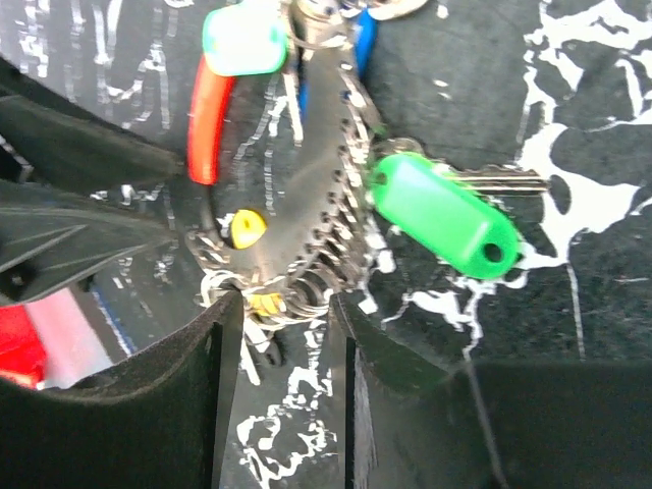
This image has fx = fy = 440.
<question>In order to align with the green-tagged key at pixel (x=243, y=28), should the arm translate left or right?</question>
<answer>Left.</answer>
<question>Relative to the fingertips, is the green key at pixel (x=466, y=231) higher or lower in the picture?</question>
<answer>Higher.</answer>
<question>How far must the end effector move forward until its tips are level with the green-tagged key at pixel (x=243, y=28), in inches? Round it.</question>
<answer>3 in.</answer>
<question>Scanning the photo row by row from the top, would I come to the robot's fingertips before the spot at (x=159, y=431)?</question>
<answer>Yes.</answer>
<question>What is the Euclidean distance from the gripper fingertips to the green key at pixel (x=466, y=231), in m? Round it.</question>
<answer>0.06 m.</answer>
